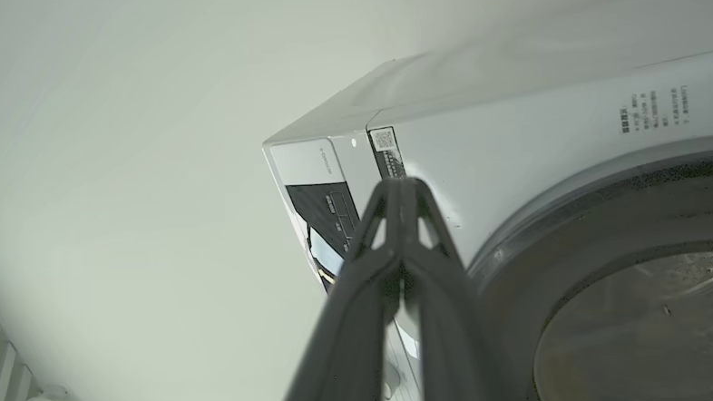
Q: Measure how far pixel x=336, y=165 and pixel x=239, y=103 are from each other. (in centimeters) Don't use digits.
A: eighty-three centimetres
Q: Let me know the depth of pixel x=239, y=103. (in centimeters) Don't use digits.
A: one hundred eighteen centimetres
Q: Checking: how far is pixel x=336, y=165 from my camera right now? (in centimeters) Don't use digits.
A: forty-three centimetres
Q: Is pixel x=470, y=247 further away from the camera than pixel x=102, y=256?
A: nope
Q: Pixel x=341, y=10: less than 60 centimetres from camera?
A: nope
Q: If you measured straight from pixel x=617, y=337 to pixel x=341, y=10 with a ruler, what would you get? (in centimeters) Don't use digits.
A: eighty-three centimetres
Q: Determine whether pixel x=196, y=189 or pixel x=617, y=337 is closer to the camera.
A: pixel x=617, y=337
